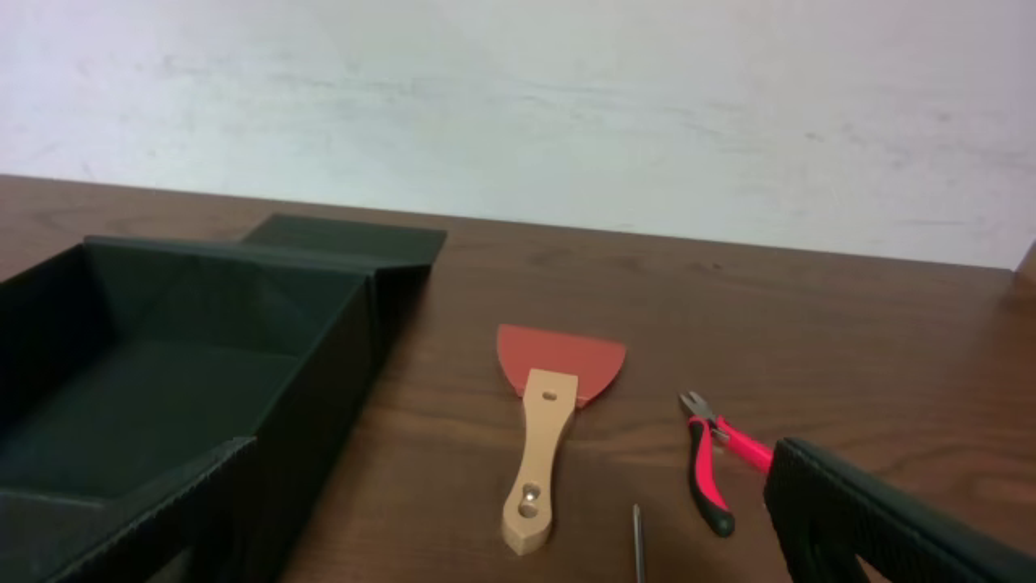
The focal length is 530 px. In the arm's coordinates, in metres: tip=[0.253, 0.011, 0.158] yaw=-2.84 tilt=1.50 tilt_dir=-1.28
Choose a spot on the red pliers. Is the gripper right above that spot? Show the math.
Red pliers: at (706, 426)
Spot straight below the gripper: below the image
Offset right in the image ~ 0.131 m
Offset up in the image ~ 0.186 m
Image right, in the arm's axes = (cos(yaw), sin(yaw)) = (cos(-2.84), sin(-2.84)) = (-0.955, -0.297)
Image up, in the arm's axes = (-sin(yaw), cos(yaw)) = (0.297, -0.955)
Move = offset right * image right + offset up * image up = 0.131 * (-0.955, -0.297) + 0.186 * (0.297, -0.955) = (-0.070, -0.217) m
Target = tip + move = (0.253, 0.011) + (-0.070, -0.217) = (0.183, -0.206) m
Distance to move = sqrt((-0.070)**2 + (-0.217)**2) = 0.228 m
Lined up (within 0.02 m)? 0.228 >= 0.02, so no
